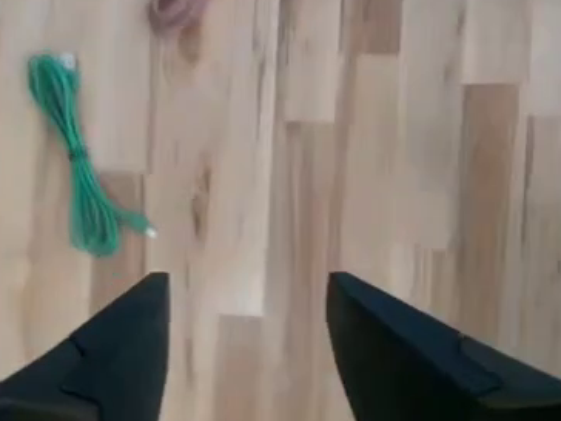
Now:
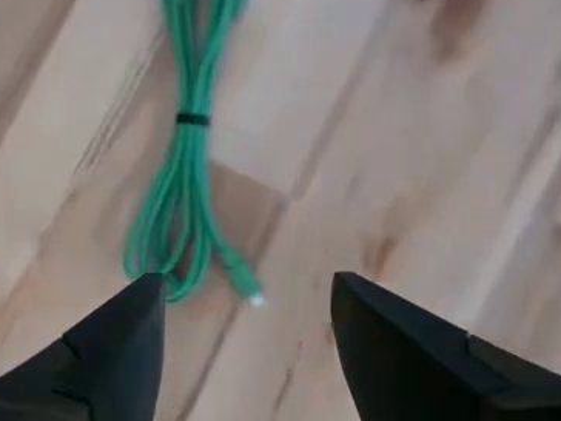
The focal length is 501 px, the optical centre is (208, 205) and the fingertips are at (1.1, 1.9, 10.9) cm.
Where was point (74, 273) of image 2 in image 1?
[53, 262]
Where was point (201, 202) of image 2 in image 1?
[100, 197]
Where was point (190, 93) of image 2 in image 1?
[69, 142]
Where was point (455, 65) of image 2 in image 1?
[200, 62]
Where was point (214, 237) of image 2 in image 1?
[114, 211]
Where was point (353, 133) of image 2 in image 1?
[163, 123]
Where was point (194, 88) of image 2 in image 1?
[70, 139]
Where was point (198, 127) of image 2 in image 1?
[81, 159]
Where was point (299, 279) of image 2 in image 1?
[169, 211]
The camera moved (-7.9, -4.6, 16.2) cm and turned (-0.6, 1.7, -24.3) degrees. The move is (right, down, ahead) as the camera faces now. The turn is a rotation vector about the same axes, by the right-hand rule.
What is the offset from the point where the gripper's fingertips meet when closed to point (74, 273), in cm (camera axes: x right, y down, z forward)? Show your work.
In image 1: (53, 262)
Lens distortion: small
Corrected for the turn = (53, 262) rotated by (0.6, -1.7, 24.3) degrees = (28, 185)
Parallax in y = 185 − 273 = -88 px
Pixels from centre = 185 − 205 = -20 px
Depth = (focal length × move down − pixels from centre × move ahead) ÷ parallax = (501 × (-4.6) − (-20) × 16.2) ÷ (-88) = (-2304.6 − (-324)) ÷ (-88) = -1980.6 ÷ (-88) = 22.5 cm
Right of the camera = (x − centre x) × depth ÷ focal length = (74 − 208) × 22.5 ÷ 501 = -6.0 cm
Down from the camera = (y − centre y) × depth ÷ focal length = (273 − 205) × 22.5 ÷ 501 = 3.1 cm
From the fingertips = (right, down, depth) − fingertips = (-6.0, 3.1, 22.5) − (1.1, 1.9, 10.9) = (-7.1, 1.2, 11.6) cm
Between the fingers? no
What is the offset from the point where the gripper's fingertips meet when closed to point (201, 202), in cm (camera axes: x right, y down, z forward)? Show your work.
In image 1: (100, 197)
Lens distortion: small
Corrected for the turn = (100, 197) rotated by (0.6, -1.7, 24.3) degrees = (99, 145)
Parallax in x = 99 − 201 = -102 px
Pixels from centre = 99 − 208 = -109 px
Depth = (focal length × move right − pixels from centre × move ahead) ÷ parallax = (501 × (-7.9) − (-109) × 16.2) ÷ (-102) = (-3957.9 − (-1765.8)) ÷ (-102) = -2192.1 ÷ (-102) = 21.5 cm
Right of the camera = (x − centre x) × depth ÷ focal length = (201 − 208) × 21.5 ÷ 501 = -0.3 cm
Down from the camera = (y − centre y) × depth ÷ focal length = (202 − 205) × 21.5 ÷ 501 = -0.1 cm
From the fingertips = (right, down, depth) − fingertips = (-0.3, -0.1, 21.5) − (1.1, 1.9, 10.9) = (-1.4, -2.0, 10.6) cm
Between the fingers? no
